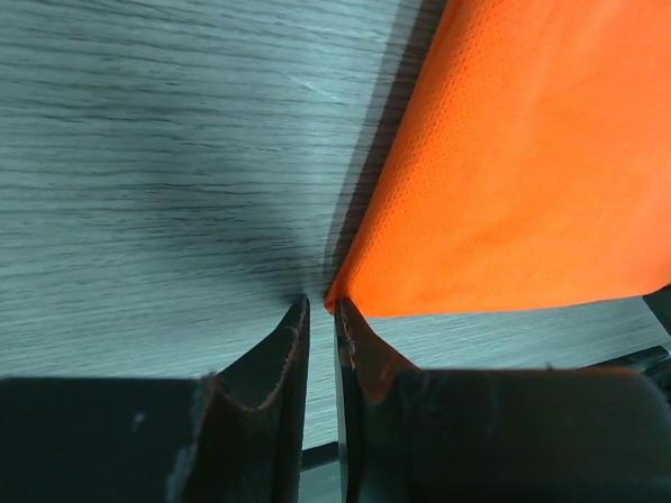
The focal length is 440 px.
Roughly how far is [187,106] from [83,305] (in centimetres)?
6.1

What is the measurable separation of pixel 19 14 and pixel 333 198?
80mm

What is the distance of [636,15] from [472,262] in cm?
9.2

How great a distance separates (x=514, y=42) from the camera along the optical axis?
0.386ft

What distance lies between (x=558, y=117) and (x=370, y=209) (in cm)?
7.0

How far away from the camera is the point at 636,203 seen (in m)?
0.194

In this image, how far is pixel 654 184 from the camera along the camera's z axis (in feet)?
0.625

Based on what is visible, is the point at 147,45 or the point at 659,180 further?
the point at 659,180

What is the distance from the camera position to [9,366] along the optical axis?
4.60 inches

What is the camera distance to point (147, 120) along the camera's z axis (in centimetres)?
9.5

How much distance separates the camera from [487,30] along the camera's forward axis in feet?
0.368

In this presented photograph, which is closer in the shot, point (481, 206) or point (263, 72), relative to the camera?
point (263, 72)

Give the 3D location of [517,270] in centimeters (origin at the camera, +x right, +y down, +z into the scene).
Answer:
(7.7, 0.8, 18.7)

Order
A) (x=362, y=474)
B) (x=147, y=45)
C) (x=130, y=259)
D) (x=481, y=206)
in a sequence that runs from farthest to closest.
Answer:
(x=481, y=206), (x=130, y=259), (x=147, y=45), (x=362, y=474)

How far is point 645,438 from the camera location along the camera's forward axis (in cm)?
3.1

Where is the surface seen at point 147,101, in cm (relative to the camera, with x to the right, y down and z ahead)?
(-4.0, -3.2, 9.3)

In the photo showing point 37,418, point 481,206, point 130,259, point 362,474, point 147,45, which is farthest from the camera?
point 481,206

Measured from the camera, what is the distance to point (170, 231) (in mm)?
113

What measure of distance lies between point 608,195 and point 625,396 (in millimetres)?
178

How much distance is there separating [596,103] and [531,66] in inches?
1.51

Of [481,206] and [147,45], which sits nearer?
[147,45]

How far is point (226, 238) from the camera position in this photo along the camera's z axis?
12.2cm

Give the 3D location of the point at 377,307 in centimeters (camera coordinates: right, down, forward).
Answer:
(1.5, 2.0, 16.0)
